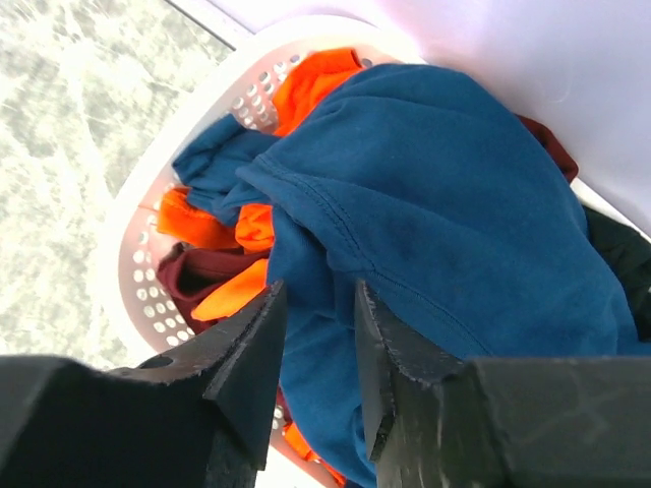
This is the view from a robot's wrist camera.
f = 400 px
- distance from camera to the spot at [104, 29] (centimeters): 32
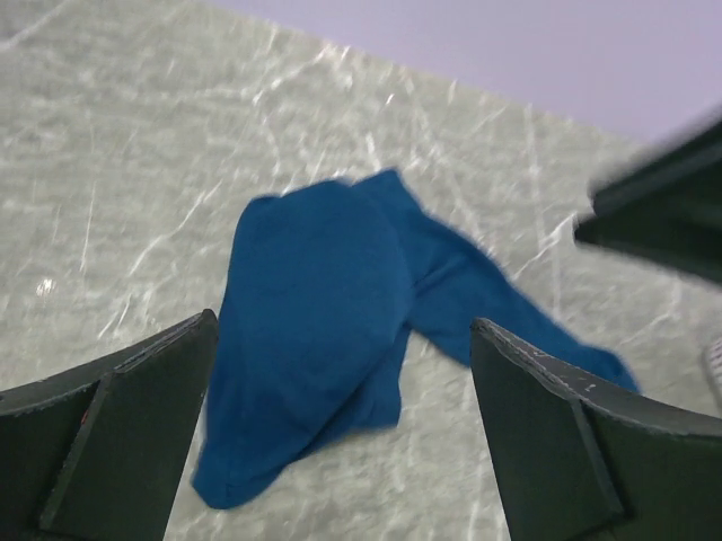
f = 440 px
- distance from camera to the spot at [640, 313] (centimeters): 59
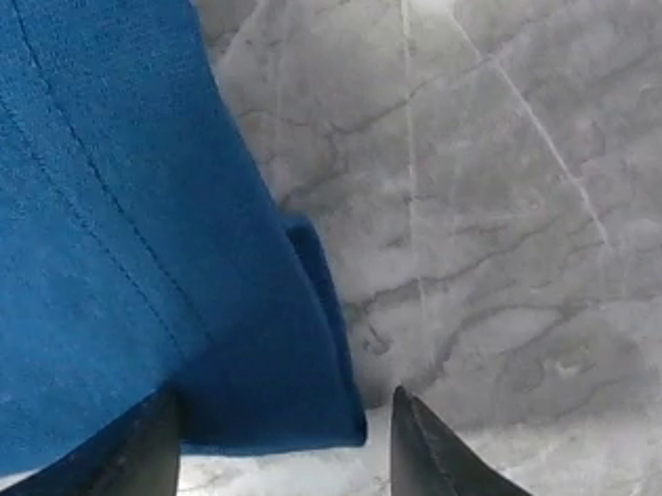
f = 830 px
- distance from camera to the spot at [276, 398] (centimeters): 14
